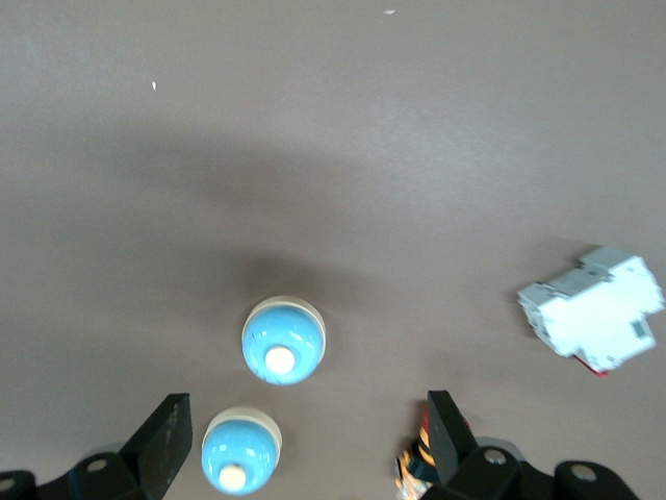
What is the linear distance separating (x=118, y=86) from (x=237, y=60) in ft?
0.279

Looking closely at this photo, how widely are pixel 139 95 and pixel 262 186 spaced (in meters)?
0.104

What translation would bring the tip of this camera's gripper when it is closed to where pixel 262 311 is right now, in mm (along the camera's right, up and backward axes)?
(-41, 17, -124)

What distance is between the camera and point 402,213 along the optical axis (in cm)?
29.1

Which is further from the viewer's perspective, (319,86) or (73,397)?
(73,397)

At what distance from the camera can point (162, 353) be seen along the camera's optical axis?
1.039 ft

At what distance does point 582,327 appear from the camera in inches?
10.65

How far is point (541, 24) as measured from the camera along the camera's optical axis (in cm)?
26.2

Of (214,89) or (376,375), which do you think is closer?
(214,89)

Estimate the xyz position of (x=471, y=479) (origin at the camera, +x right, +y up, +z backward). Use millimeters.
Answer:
(32, -54, -95)

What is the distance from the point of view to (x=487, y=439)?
1.078ft

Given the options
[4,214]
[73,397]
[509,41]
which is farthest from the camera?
[73,397]

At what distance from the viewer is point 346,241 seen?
0.296 metres

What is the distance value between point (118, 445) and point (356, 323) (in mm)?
227

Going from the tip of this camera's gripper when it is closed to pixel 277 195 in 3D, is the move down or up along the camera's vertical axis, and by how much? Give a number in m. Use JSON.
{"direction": "up", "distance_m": 0.100}

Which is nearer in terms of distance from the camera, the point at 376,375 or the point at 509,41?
the point at 509,41

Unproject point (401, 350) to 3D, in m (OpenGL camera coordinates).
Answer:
(0.051, -0.077, -0.313)

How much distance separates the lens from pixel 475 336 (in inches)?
12.20

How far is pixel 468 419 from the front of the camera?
1.066ft

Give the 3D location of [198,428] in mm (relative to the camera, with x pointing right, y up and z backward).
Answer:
(-114, -147, -332)

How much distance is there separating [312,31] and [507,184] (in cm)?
17.0

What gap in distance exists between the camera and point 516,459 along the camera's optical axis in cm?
10.4

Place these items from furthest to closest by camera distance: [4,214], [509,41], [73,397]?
[73,397] > [4,214] > [509,41]

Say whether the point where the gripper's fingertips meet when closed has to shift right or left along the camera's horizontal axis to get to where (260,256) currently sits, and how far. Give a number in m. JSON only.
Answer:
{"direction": "left", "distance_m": 0.045}

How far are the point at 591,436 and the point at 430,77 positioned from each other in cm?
31.1

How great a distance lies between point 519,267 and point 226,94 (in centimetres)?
24.4

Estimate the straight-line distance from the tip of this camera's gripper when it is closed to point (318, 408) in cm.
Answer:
17.5
